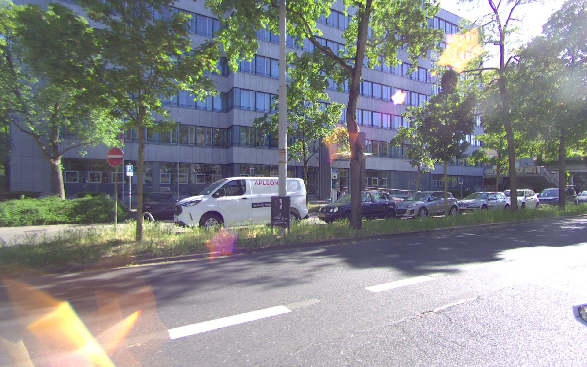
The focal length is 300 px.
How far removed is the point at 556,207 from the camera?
19394mm

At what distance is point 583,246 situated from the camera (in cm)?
788

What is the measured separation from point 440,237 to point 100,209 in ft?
52.3

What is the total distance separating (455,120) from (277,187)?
29.5 ft

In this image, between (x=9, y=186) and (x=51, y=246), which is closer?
(x=51, y=246)

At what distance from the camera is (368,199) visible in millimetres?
13627

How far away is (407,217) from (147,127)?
37.0ft

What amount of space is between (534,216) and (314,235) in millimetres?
13892

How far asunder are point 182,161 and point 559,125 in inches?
1195

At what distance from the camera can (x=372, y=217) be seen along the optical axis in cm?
1231

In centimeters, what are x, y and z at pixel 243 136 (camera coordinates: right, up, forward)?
(-557, 500, 3195)

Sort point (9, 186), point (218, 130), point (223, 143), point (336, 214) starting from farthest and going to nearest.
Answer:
point (218, 130), point (223, 143), point (9, 186), point (336, 214)

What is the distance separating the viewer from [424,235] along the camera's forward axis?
10.4 m

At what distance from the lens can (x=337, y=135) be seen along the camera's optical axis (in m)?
23.3

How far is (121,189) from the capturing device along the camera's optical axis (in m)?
25.8

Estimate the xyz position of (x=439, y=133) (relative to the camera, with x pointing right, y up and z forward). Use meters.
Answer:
(6.42, 2.24, 13.48)

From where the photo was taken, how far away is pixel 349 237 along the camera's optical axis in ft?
31.6

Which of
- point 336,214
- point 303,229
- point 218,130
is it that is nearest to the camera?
point 303,229

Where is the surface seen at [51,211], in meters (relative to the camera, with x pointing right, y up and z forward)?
(-11.91, -1.22, 14.70)

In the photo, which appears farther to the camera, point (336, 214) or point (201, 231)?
point (336, 214)

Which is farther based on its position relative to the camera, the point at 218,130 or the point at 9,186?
the point at 218,130

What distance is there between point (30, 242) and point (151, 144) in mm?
23617

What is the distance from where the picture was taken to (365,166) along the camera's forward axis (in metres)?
39.8
